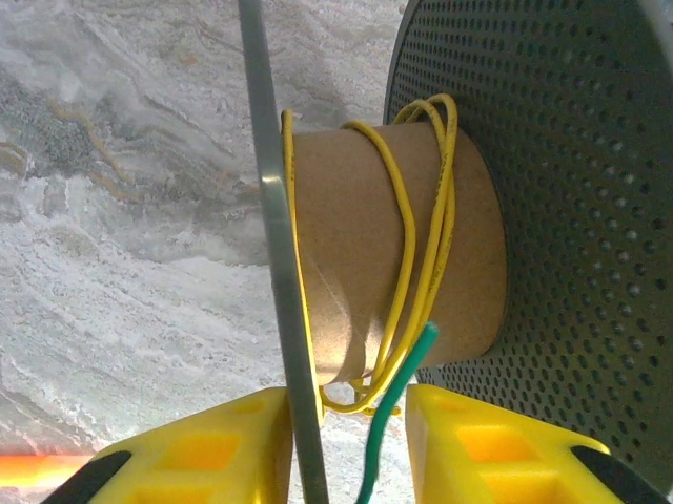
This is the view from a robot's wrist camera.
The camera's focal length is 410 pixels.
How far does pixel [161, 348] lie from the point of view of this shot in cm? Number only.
24.4
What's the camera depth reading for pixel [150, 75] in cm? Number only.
23.2
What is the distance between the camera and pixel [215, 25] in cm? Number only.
23.5
